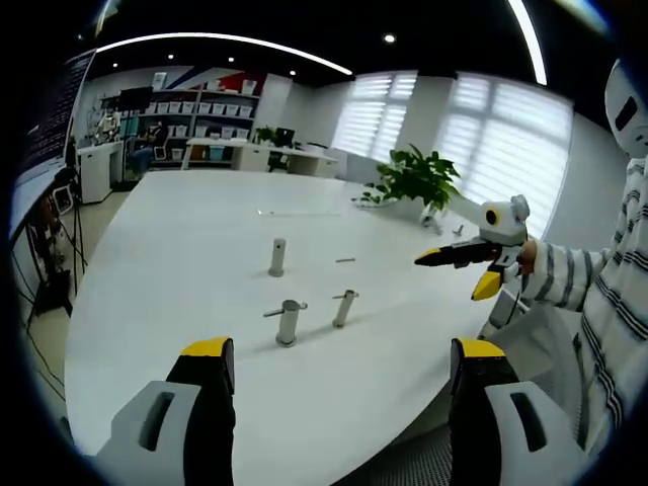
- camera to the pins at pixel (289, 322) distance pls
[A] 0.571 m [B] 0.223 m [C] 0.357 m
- [B]
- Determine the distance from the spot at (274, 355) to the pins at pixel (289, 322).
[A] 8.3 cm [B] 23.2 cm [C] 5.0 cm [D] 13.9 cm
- [C]
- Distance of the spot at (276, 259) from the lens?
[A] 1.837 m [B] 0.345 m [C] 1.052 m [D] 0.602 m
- [B]
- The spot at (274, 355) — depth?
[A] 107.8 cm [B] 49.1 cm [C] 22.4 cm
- [C]
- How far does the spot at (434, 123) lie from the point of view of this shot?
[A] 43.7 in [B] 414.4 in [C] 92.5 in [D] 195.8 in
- [C]
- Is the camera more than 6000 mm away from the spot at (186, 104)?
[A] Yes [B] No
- [B]
